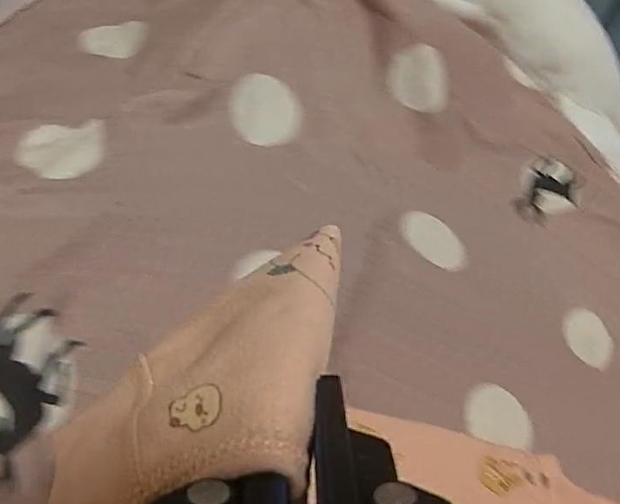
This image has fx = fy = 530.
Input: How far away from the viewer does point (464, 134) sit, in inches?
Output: about 22.0 inches
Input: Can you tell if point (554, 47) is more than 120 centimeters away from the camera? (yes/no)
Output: no
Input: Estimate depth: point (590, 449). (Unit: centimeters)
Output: about 40.3 centimeters
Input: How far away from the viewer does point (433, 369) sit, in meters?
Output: about 0.388 meters
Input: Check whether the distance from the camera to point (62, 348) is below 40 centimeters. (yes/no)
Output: yes
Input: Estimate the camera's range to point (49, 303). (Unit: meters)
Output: about 0.281 meters
